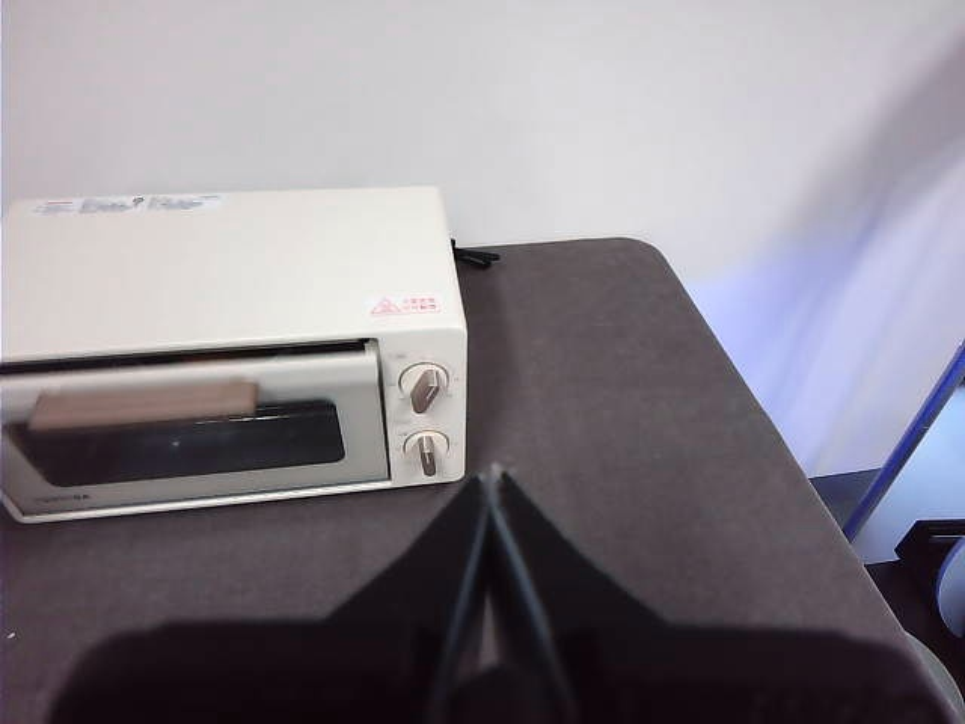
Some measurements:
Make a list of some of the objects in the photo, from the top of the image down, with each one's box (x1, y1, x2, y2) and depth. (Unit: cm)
- white toaster oven: [0, 187, 466, 522]; 45.0 cm
- black power cord: [451, 238, 501, 268]; 89.4 cm
- black plastic object: [6, 400, 344, 487]; 52.7 cm

